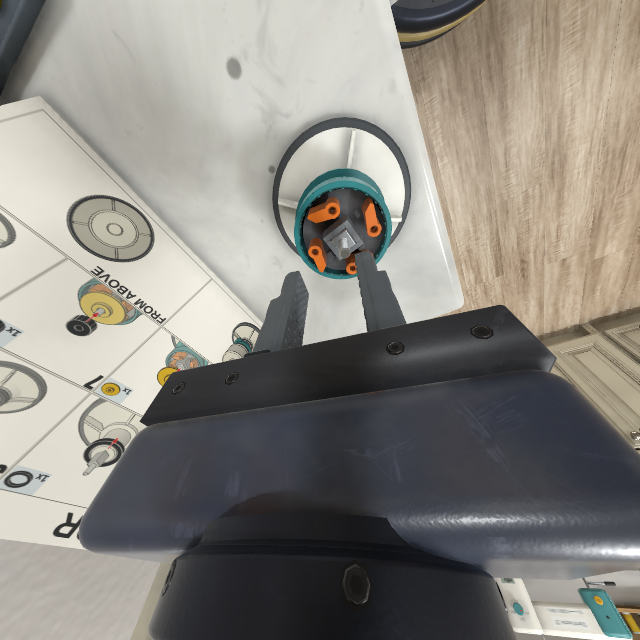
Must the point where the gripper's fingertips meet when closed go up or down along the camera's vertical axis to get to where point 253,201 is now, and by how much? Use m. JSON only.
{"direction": "up", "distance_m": 0.105}

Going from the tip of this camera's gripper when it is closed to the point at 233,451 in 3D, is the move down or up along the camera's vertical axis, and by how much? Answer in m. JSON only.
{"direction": "down", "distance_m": 0.060}

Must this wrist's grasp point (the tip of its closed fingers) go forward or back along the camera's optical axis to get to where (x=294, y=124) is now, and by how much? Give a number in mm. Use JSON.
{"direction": "forward", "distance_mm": 63}

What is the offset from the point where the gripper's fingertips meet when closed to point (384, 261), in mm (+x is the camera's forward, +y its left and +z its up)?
(147, -78, 47)

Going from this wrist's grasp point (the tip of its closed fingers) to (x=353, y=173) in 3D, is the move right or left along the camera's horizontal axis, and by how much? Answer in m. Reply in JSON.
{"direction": "right", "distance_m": 0.021}

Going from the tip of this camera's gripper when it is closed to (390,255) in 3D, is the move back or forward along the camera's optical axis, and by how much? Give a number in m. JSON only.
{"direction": "forward", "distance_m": 0.141}

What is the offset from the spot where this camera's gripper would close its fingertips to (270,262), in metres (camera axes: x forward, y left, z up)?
(0.155, 0.074, 0.048)

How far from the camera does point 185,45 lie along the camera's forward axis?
18.7 cm

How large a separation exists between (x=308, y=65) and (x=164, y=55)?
12.1 centimetres

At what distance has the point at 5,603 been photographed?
0.288 m

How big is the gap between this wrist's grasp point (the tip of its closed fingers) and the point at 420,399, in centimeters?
11.6

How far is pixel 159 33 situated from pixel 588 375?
1921mm

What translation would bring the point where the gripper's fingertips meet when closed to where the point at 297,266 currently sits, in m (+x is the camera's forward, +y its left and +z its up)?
(0.157, 0.037, 0.043)

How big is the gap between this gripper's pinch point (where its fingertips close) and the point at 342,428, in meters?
0.117

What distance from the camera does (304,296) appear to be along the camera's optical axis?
150 mm

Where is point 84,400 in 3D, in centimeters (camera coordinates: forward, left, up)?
(22.6, 23.4, -8.0)

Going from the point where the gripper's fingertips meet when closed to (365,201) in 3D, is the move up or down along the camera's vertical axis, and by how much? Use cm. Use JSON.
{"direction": "up", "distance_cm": 5.9}

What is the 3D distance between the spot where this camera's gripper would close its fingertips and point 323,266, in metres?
0.041

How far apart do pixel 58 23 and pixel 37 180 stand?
12.3cm

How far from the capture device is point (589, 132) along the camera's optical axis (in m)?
0.843
